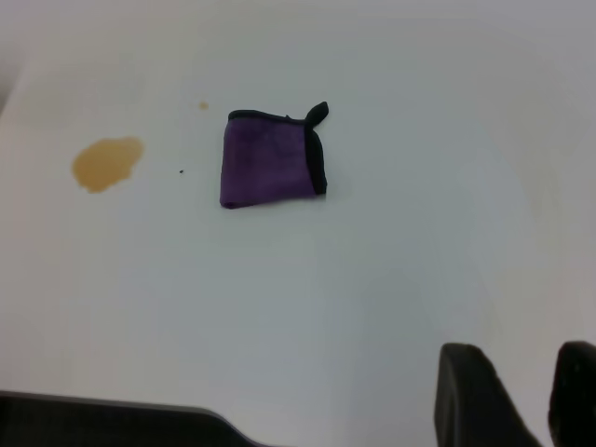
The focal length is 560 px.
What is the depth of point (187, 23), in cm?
71.1
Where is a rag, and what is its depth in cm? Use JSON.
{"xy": [271, 164], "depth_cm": 57.3}
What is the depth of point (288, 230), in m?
0.550
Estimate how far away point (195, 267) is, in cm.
53.3
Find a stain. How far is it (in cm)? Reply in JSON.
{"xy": [108, 161], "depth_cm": 60.1}
